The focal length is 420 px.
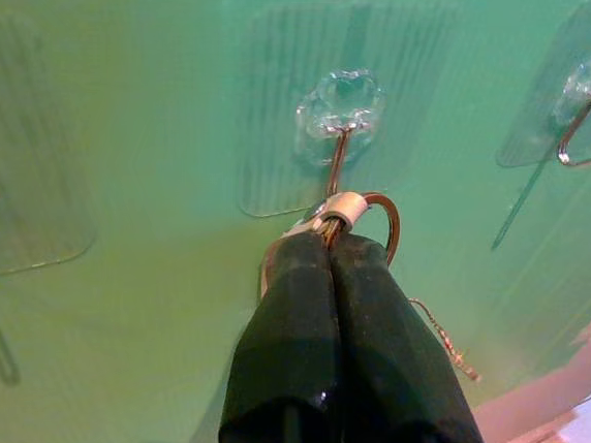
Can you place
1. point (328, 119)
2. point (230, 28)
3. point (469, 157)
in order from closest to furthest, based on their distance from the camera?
point (230, 28), point (328, 119), point (469, 157)

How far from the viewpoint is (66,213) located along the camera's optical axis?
0.100 metres

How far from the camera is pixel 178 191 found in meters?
0.110

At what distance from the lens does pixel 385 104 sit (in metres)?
0.120

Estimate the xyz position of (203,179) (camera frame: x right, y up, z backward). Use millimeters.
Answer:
(-24, 11, -110)

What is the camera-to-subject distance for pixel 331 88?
0.109 m

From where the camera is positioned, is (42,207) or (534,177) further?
(534,177)

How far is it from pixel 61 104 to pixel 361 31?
70 millimetres

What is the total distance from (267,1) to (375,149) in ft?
0.184

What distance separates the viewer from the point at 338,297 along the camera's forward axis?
7.5 cm

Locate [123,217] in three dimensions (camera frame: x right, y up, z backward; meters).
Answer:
(-0.044, 0.001, -0.107)

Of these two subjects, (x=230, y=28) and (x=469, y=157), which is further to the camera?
(x=469, y=157)

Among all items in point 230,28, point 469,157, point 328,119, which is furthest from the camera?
point 469,157

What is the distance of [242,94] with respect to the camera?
101mm

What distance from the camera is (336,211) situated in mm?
101

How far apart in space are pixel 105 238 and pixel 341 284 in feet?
0.219

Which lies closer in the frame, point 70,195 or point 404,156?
point 70,195

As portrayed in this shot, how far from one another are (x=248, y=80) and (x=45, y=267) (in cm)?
7.0

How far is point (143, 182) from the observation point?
0.104 m

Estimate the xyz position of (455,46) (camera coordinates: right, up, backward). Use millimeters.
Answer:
(45, 49, -117)

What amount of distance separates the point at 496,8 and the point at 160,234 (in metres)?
0.111

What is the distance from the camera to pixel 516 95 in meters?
0.139

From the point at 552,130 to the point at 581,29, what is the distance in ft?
0.124
